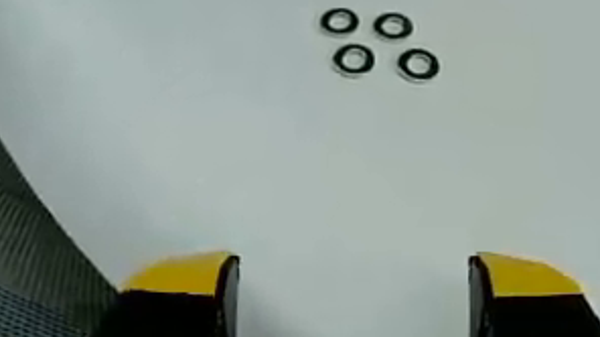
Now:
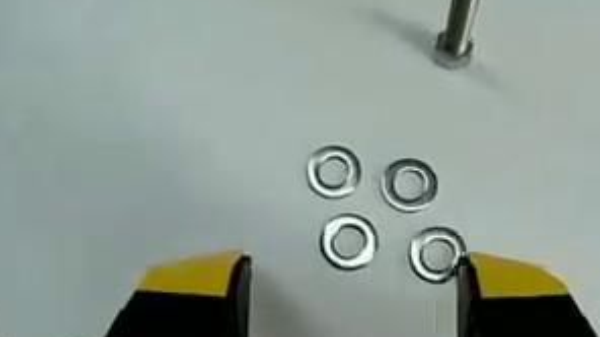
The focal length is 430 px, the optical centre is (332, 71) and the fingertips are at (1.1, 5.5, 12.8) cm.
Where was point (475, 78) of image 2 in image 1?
out of view
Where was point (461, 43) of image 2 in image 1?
out of view
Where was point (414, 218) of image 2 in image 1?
[398, 45]
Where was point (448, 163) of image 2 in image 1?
[420, 16]
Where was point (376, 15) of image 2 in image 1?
out of view
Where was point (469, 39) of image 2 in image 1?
out of view
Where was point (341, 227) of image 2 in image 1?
[346, 52]
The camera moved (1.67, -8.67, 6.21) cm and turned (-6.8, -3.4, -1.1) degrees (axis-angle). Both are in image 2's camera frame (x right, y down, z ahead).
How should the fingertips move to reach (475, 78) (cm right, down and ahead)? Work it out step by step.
Same point in image 1: out of view, so can't triangulate
Depth by eye ≈ 16.7 cm
Right of the camera ≈ 5.8 cm
Down from the camera ≈ 0.3 cm
From the fingertips = (right, down, depth) − fingertips = (5.8, 0.3, 16.7) − (1.1, 5.5, 12.8) = (4.7, -5.2, 3.9) cm
Would the fingertips close on that exact spot? no
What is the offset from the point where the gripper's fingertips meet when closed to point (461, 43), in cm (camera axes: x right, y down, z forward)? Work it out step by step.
Same point in image 1: out of view, so can't triangulate
Depth by eye ≈ 16.1 cm
Right of the camera ≈ 5.0 cm
Down from the camera ≈ -1.1 cm
From the fingertips = (right, down, depth) − fingertips = (5.0, -1.1, 16.1) − (1.1, 5.5, 12.8) = (3.9, -6.6, 3.3) cm
Would the fingertips close on that exact spot? no
